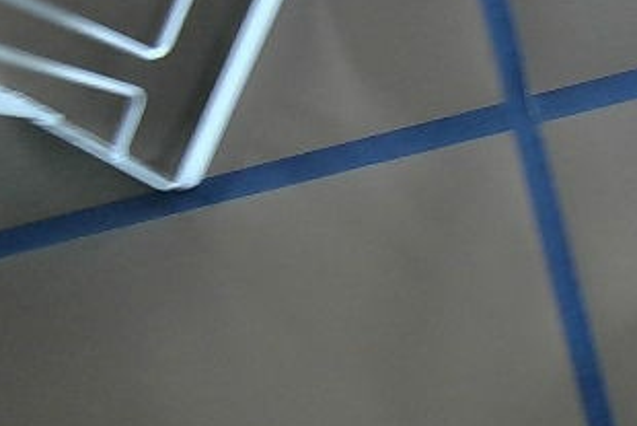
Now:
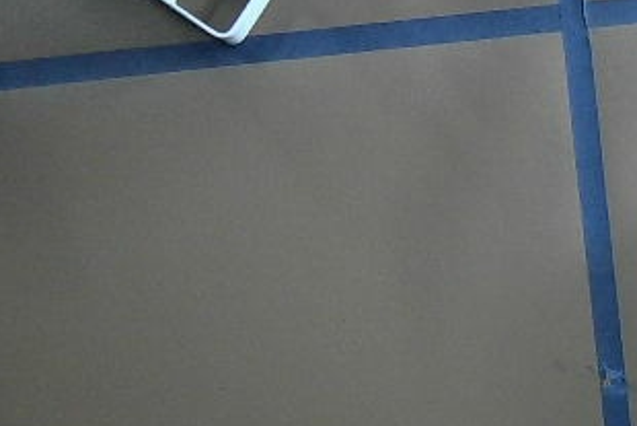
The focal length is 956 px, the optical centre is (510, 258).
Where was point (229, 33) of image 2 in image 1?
[178, 182]
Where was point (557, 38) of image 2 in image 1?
[509, 137]
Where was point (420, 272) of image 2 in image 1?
[398, 397]
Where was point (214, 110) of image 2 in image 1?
[178, 258]
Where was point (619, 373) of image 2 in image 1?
out of view
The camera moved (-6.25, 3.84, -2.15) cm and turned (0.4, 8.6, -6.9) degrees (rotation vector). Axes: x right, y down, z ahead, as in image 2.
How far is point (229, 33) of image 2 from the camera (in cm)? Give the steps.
Match in image 1: (178, 182)
Lens distortion: small
With the camera's turn undone = (178, 182) rotated by (-0.4, -8.6, 6.9) degrees = (20, 133)
Disparity in x = 20 − 229 = -209 px
Pixels from centre = 20 − 510 = -490 px
Depth = (focal length × move right − pixels from centre × move ahead) / disparity = (956 × (-6.25) − (-490) × (-2.15)) / (-209) = (-5975 − 1053.5) / (-209) = -7028.5 / (-209) = 33.6 cm
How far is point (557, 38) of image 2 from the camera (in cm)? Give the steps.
Match in image 1: (509, 137)
Lens distortion: small
With the camera's turn undone = (509, 137) rotated by (-0.4, -8.6, 6.9) degrees = (379, 135)
Disparity in x = 379 − 557 = -178 px
Pixels from centre = 379 − 510 = -131 px
Depth = (focal length × move right − pixels from centre × move ahead) / disparity = (956 × (-6.25) − (-131) × (-2.15)) / (-178) = (-5975 − 281.65) / (-178) = -6256.65 / (-178) = 35.1 cm
